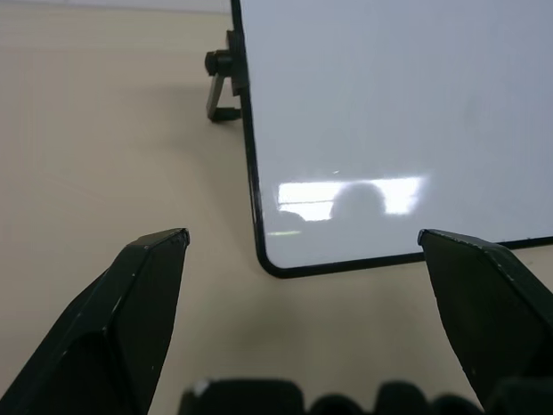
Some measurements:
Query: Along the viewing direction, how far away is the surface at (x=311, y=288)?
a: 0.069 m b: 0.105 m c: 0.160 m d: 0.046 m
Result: c
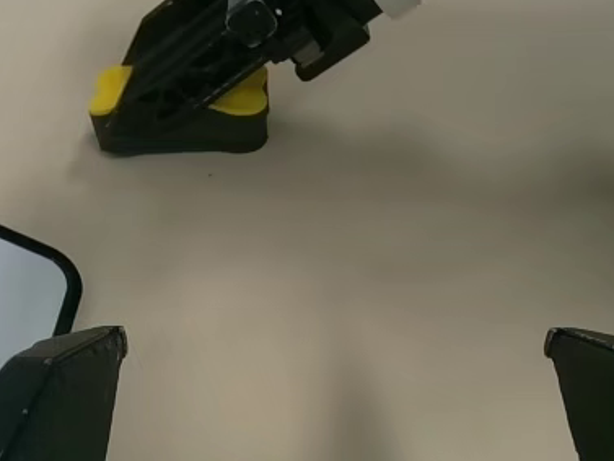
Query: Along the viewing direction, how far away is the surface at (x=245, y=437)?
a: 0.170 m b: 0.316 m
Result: a
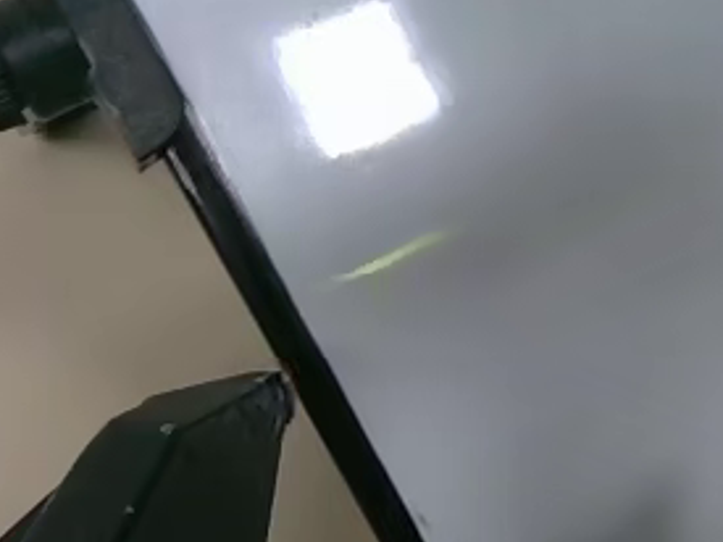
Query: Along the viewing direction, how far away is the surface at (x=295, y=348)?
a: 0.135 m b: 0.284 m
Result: a
